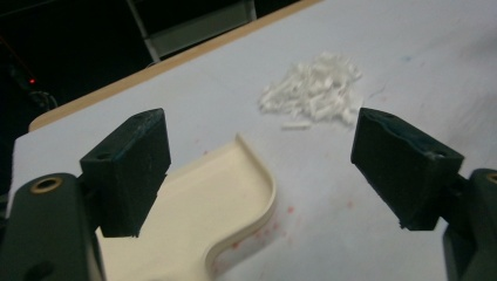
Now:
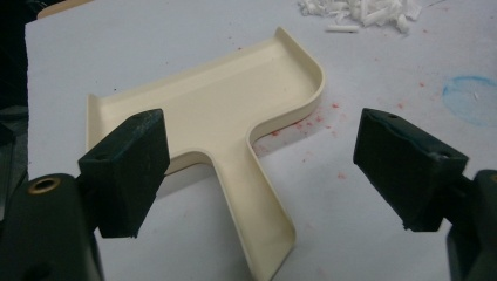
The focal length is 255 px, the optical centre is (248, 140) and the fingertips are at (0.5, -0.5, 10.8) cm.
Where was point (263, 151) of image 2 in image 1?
[223, 267]
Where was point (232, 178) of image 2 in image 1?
out of view
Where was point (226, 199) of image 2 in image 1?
out of view
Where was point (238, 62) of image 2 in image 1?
[204, 167]
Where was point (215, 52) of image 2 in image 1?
[183, 158]
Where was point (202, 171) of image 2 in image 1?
out of view
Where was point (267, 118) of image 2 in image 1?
[224, 234]
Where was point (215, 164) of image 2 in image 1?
out of view
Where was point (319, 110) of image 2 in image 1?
[276, 215]
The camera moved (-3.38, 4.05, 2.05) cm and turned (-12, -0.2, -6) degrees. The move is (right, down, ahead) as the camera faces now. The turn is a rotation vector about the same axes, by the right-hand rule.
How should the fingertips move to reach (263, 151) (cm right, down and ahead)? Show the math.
Match in image 1: (223, 267)
Lens distortion: small
Corrected for the turn = (223, 267) rotated by (12, 0.2, 6) degrees = (216, 203)
Parallax in y = 203 − 151 = 52 px
Pixels from centre = 203 − 140 = 63 px
Depth = (focal length × move down − pixels from centre × move ahead) ÷ parallax = (255 × 4.05 − 63 × 2.05) ÷ 52 = (1032.75 − 129.15) ÷ 52 = 903.6 ÷ 52 = 17.4 cm
Right of the camera = (x − centre x) × depth ÷ focal length = (263 − 248) × 17.4 ÷ 255 = 1.0 cm
Down from the camera = (y − centre y) × depth ÷ focal length = (151 − 140) × 17.4 ÷ 255 = 0.8 cm
From the fingertips = (right, down, depth) − fingertips = (1.0, 0.8, 17.4) − (0.5, -0.5, 10.8) = (0.5, 1.3, 6.6) cm
Would closing now pinch that exact spot? no
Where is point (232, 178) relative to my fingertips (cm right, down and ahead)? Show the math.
Match in image 1: out of view, so can't triangulate
Depth ≈ 16.3 cm
Right of the camera = (x − centre x) × depth ÷ focal length = (232 − 248) × 16.3 ÷ 255 = -1.0 cm
Down from the camera = (y − centre y) × depth ÷ focal length = (178 − 140) × 16.3 ÷ 255 = 2.4 cm
From the fingertips = (right, down, depth) − fingertips = (-1.0, 2.4, 16.3) − (0.5, -0.5, 10.8) = (-1.5, 2.9, 5.5) cm
Would closing now pinch that exact spot? no
